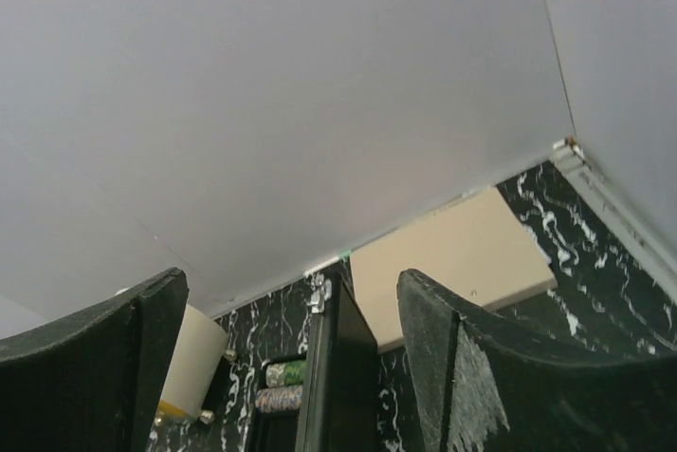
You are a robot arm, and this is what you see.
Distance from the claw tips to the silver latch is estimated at 358mm.
